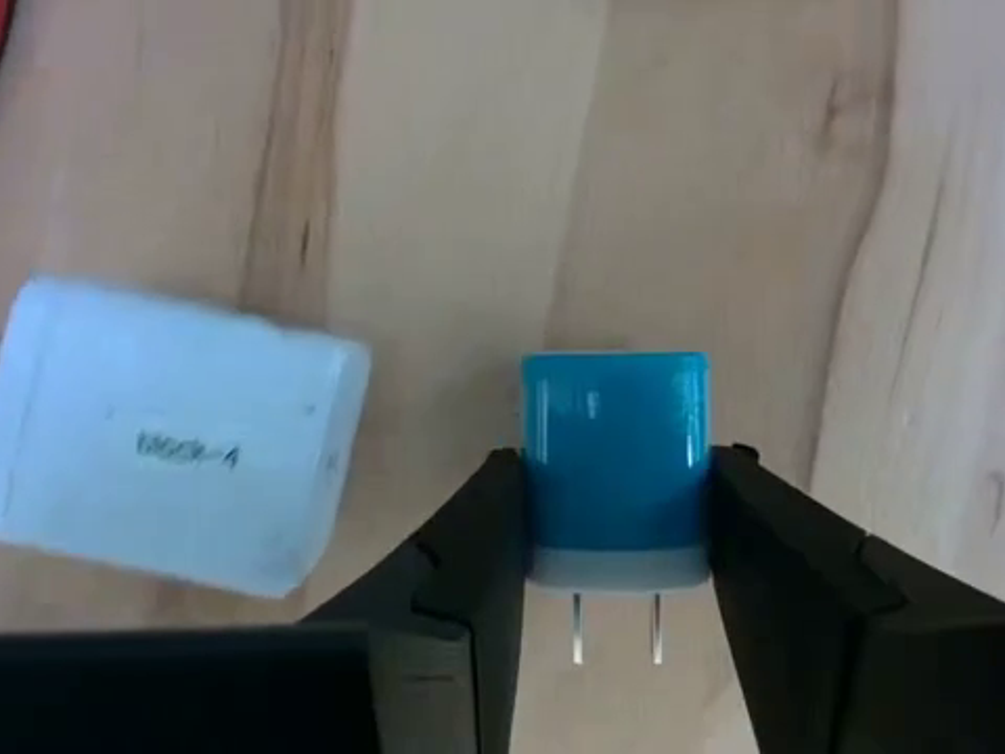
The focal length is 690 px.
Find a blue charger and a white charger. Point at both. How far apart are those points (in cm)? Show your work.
Blue charger: pixel (614, 466), depth ≈ 9.8 cm
White charger: pixel (164, 466), depth ≈ 9.4 cm
Difference across the image ≈ 6.3 cm
Depth difference = 9.8 - 9.4 = 0.4 cm
Straight-line distance = √(difference across the image² + depth difference²) = √(6.3² + 0.4²) = 6.3 cm
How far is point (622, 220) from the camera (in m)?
0.127
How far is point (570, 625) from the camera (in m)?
0.131
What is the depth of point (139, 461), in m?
0.094
